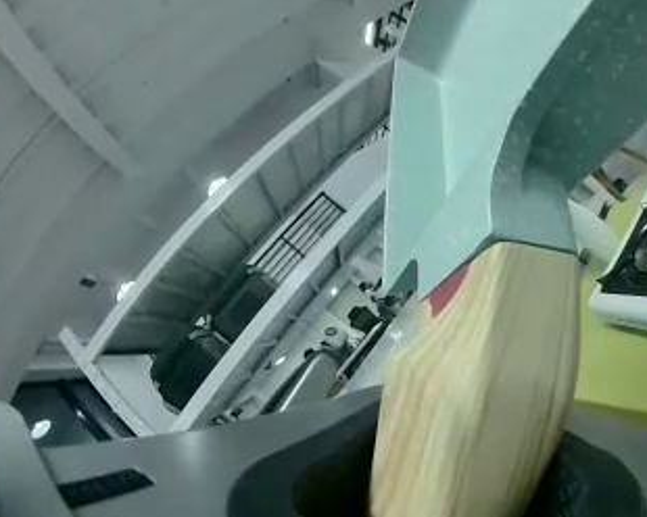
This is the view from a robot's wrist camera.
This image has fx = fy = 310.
Depth-wise, how much farther is the point at [168, 115] than the point at [230, 238]? Roughly is fine. Reply in plain English.
=> How much farther the point at [168, 115] is than the point at [230, 238] from the camera: 0.4 meters.
Which of the point at [312, 136] or the point at [339, 236] is the shorter distance from the camera? Reply in plain English.
=> Weighing the point at [312, 136] against the point at [339, 236] for camera distance, the nearer is the point at [339, 236].
Please tell me the depth of the point at [168, 255] as seen from the camera. Roughly is fine. Reply in plain English.
=> The depth at the point at [168, 255] is 1.2 meters.
Find the depth of the point at [320, 301]. Roughly is fine. Reply in plain English.
=> The point at [320, 301] is at a depth of 1.7 meters.
Guess how far the point at [259, 174] is from the lens. Roughly is fine. Reply in plain English.
=> In this image, the depth of the point at [259, 174] is roughly 1.3 meters.
Calculate the distance from the point at [312, 136] to the point at [168, 115]. Roughly is fine. Reply in plain English.
=> The direct distance between the point at [312, 136] and the point at [168, 115] works out to 1.1 meters.
If you stretched a string from the point at [259, 174] straight to the point at [339, 236], how long would it be? Roughly is fine. Reply in plain English.
=> Straight-line distance, the point at [259, 174] to the point at [339, 236]: 0.4 meters.
